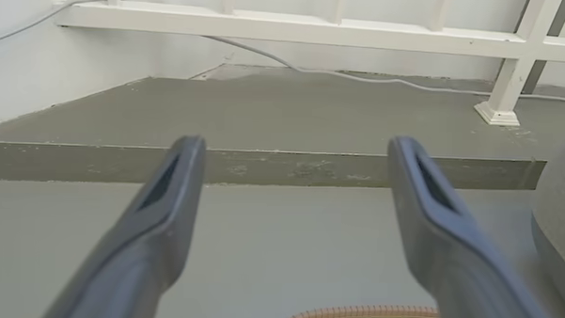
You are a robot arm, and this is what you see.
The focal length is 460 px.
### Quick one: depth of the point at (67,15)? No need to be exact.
approximately 72 cm

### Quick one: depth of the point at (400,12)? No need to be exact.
approximately 105 cm

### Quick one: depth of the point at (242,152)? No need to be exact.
approximately 77 cm

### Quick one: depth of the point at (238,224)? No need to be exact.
approximately 74 cm

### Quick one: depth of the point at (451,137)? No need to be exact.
approximately 89 cm

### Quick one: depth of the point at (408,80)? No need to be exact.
approximately 106 cm

